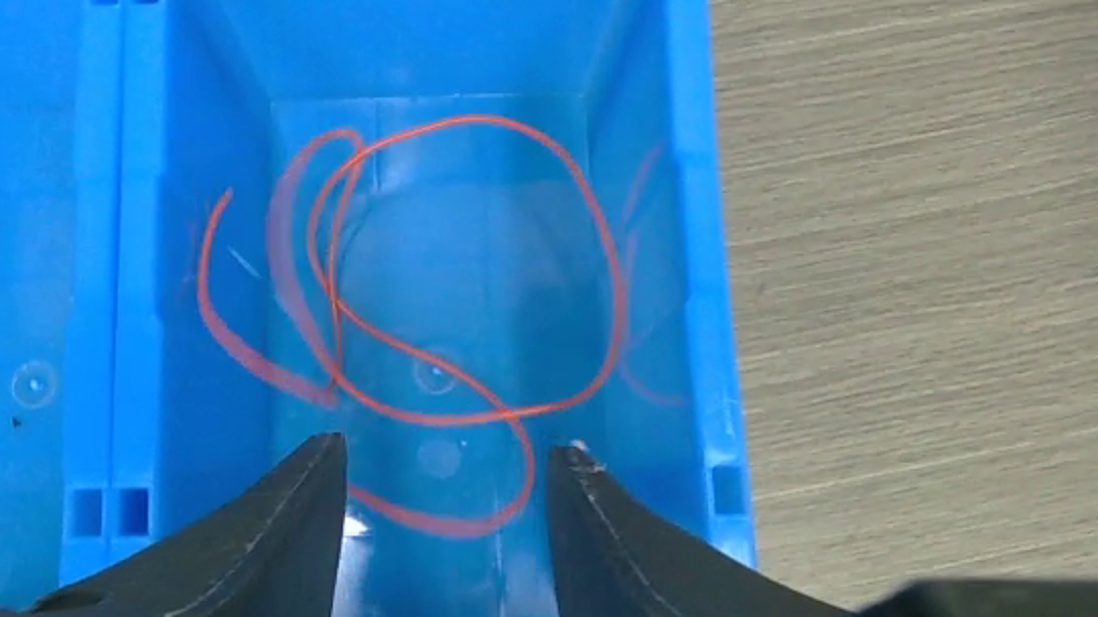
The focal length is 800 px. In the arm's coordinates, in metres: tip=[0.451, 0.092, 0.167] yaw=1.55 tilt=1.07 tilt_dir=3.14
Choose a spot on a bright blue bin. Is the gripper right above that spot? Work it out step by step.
Bright blue bin: at (299, 13)
Spot straight below the gripper: (460, 498)
Offset right in the picture: about -0.051 m
Offset up in the picture: about 0.152 m
Picture right, in the arm's axes = (cos(yaw), sin(yaw)) = (cos(1.55), sin(1.55)) = (0.021, 1.000)
Picture up, in the arm's axes = (-sin(yaw), cos(yaw)) = (-1.000, 0.021)
Move = offset right * picture right + offset up * picture up = -0.051 * (0.021, 1.000) + 0.152 * (-1.000, 0.021) = (-0.153, -0.048) m
New position = tip + move = (0.451, 0.092) + (-0.153, -0.048) = (0.298, 0.044) m
Distance to move = sqrt((-0.153)^2 + (-0.048)^2) = 0.160 m
Lined up (within 0.02 m)? 0.160 >= 0.02, so no
